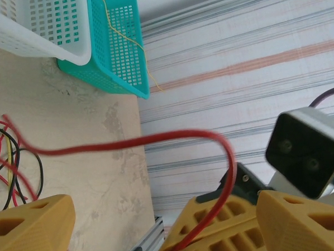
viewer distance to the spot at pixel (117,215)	52 centimeters.
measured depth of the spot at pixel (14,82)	32 centimeters.
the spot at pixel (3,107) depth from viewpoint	30 centimeters.
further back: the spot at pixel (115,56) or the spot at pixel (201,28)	The spot at pixel (201,28).
